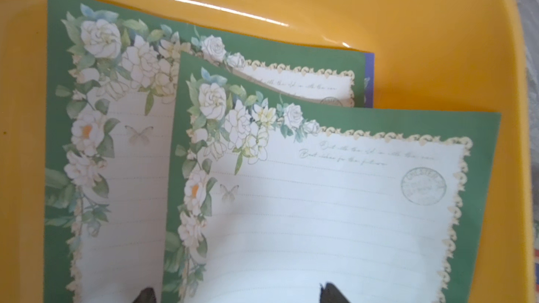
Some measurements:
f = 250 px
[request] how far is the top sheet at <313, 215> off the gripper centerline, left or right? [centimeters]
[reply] 4.1 to the right
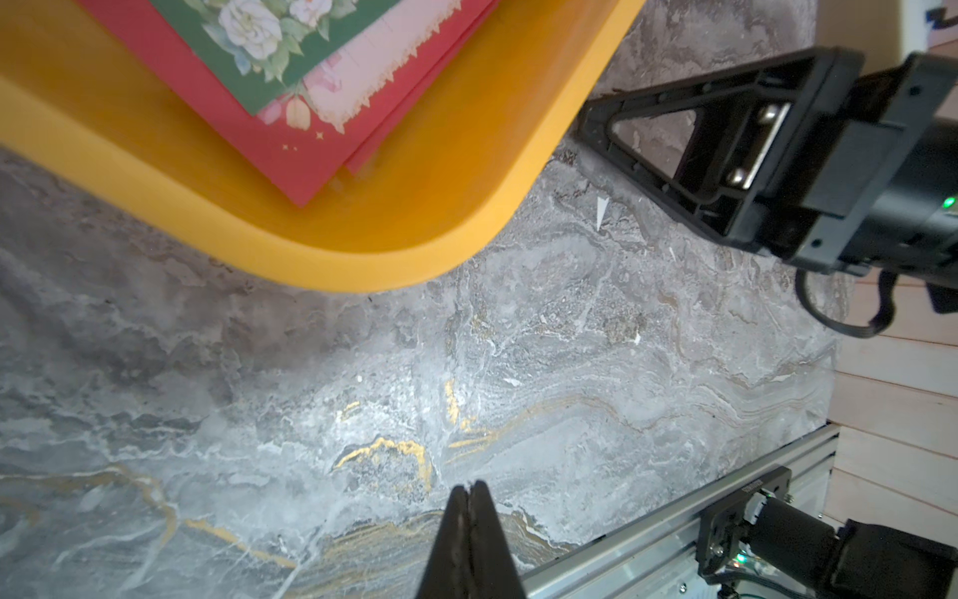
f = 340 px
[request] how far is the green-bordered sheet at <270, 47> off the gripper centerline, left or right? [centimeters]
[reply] 6.5 to the left
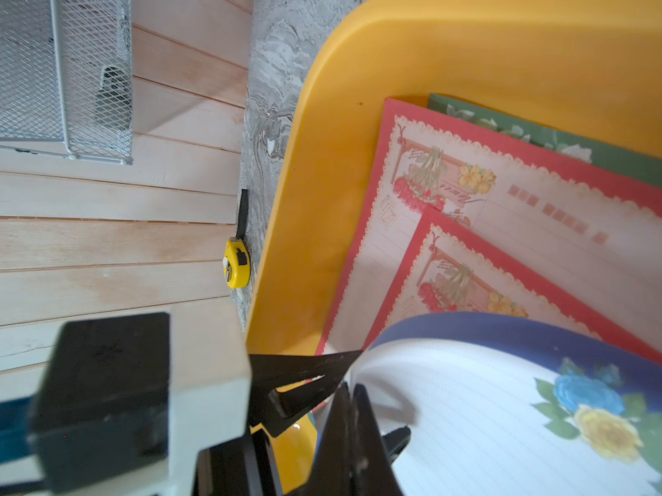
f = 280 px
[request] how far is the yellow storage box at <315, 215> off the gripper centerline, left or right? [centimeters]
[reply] 2.5 to the left
